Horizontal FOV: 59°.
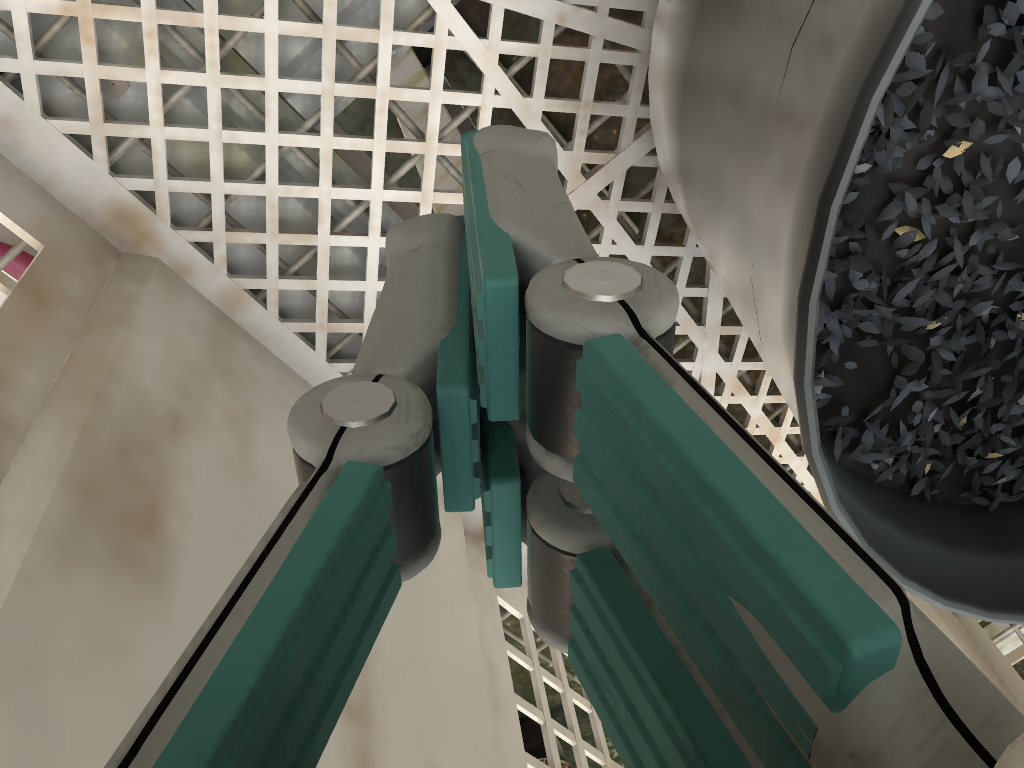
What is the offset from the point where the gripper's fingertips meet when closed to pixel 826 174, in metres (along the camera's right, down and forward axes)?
(0.050, -0.020, -0.001)

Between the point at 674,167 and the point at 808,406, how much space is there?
94 mm

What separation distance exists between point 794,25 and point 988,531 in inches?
5.03

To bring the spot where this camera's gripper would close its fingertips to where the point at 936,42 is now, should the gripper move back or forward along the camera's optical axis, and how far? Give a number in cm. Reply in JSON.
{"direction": "forward", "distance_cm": 1.8}

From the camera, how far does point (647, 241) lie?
0.26 m

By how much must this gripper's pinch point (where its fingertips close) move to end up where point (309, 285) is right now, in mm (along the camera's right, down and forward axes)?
(-49, -17, 115)

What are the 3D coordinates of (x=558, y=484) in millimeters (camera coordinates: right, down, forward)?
(5, 11, 103)

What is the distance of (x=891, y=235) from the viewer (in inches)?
6.81

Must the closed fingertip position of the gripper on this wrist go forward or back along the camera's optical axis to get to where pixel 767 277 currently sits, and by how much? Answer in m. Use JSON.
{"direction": "forward", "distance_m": 0.028}

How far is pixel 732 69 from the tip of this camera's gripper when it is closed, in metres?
0.08

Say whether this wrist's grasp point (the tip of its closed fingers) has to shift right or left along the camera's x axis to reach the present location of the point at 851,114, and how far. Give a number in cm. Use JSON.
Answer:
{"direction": "right", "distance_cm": 5.0}

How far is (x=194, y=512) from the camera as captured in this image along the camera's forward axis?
0.621 ft

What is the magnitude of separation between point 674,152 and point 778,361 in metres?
0.07

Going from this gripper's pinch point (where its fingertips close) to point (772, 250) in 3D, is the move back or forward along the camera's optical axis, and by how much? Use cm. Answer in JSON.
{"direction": "forward", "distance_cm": 2.3}

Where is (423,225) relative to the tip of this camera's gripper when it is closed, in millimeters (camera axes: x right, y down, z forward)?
(-7, -13, 1)

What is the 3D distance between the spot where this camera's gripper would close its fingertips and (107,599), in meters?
0.09

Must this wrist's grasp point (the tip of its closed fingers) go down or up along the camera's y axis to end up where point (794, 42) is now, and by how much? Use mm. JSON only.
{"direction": "up", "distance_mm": 45}

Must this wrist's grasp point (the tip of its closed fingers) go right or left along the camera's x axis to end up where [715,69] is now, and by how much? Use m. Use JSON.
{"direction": "right", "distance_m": 0.045}

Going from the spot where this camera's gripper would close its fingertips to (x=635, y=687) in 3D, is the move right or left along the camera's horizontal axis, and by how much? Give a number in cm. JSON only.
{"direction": "right", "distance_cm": 1.7}

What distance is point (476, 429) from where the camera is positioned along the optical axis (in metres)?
0.10
